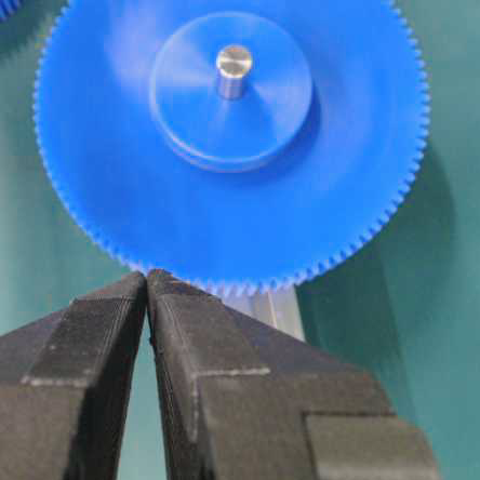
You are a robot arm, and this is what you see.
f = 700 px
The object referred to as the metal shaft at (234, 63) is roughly 1.9 centimeters long.
